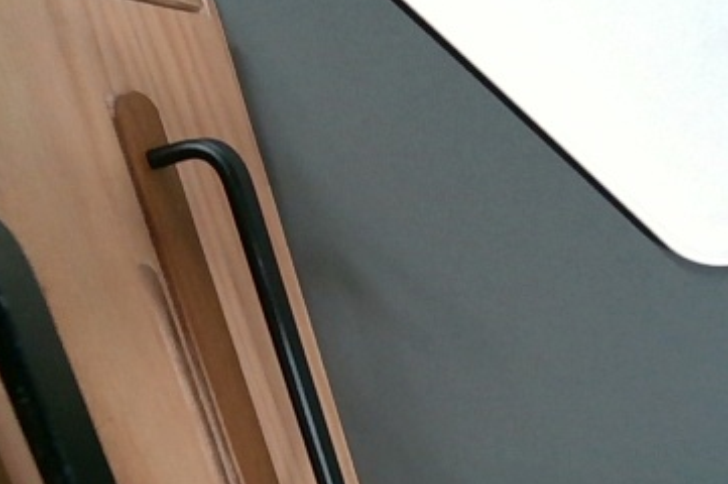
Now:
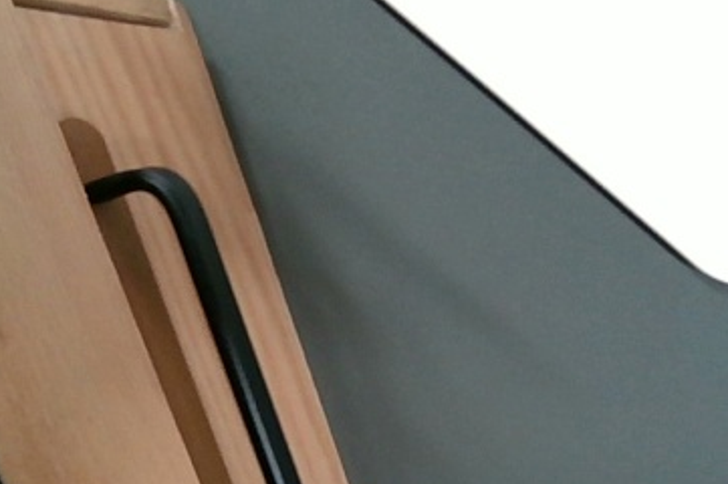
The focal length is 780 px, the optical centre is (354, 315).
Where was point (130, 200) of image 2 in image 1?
[181, 168]
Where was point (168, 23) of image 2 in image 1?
[199, 9]
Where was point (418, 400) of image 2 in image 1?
[414, 363]
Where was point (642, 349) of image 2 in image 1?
[617, 320]
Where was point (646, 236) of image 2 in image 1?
[624, 219]
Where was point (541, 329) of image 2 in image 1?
[528, 300]
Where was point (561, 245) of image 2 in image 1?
[549, 224]
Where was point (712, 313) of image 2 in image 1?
[679, 288]
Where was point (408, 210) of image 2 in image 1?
[412, 189]
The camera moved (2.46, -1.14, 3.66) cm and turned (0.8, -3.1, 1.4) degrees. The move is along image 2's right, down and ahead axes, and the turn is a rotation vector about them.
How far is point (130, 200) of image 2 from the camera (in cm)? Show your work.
In image 1: (181, 168)
Lens distortion: small
Without the rotation = (181, 168) rotated by (-0.8, 3.1, -1.4) degrees = (222, 184)
Parallax in x = 222 − 130 = 92 px
Pixels from centre = 222 − 354 = -132 px
Depth = (focal length × move right − pixels from centre × move ahead) / parallax = (780 × 2.46 − (-132) × 3.66) / 92 = (1918.8 − (-483.12)) / 92 = 2401.92 / 92 = 26.1 cm
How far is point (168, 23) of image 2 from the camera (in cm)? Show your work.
In image 1: (199, 9)
Lens distortion: small
Without the rotation = (199, 9) rotated by (-0.8, 3.1, -1.4) degrees = (236, 28)
Parallax in x = 236 − 168 = 68 px
Pixels from centre = 236 − 354 = -118 px
Depth = (focal length × move right − pixels from centre × move ahead) / parallax = (780 × 2.46 − (-118) × 3.66) / 68 = (1918.8 − (-431.88)) / 68 = 2350.68 / 68 = 34.6 cm
